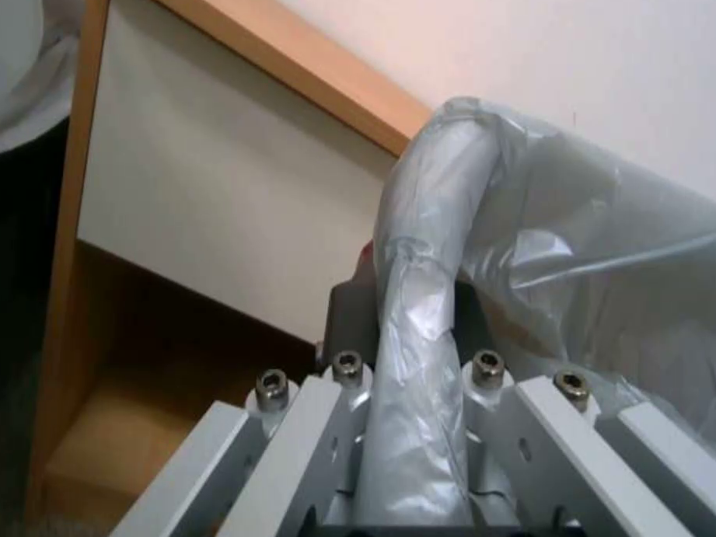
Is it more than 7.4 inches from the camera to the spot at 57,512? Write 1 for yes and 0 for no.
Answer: 1
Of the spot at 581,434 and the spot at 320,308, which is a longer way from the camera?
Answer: the spot at 320,308
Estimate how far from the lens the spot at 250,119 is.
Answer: about 9.8 inches
